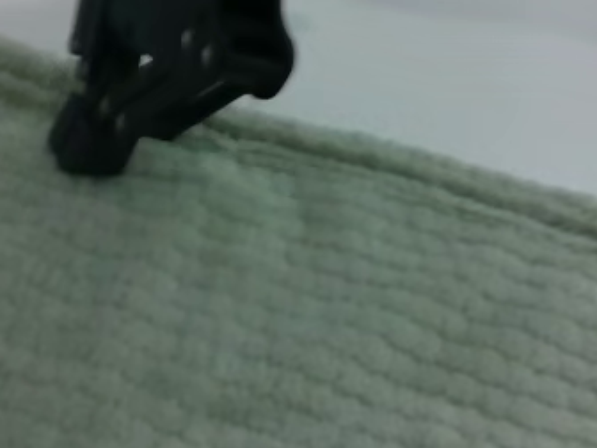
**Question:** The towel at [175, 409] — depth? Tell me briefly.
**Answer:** About 261 millimetres from the camera.

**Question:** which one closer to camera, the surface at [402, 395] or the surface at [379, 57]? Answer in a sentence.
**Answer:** The surface at [402, 395] is nearer.

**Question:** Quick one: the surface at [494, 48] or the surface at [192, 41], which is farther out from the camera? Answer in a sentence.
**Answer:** The surface at [494, 48] is farther.

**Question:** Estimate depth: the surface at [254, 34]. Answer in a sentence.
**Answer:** It's about 269 millimetres away.

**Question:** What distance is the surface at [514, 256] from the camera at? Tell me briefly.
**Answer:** Roughly 308 millimetres from the viewpoint.

